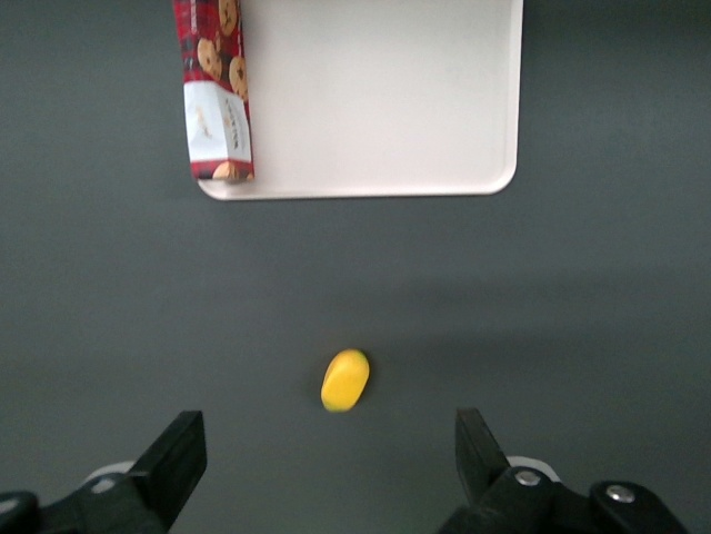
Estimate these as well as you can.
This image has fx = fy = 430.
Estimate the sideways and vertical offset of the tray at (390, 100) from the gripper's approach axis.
5.1cm to the right and 19.2cm up
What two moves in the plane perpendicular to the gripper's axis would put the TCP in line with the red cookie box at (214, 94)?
12.8cm to the left and 18.3cm up
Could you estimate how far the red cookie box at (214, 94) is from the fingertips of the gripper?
approximately 37.1cm
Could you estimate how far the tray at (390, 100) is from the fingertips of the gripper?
approximately 41.6cm
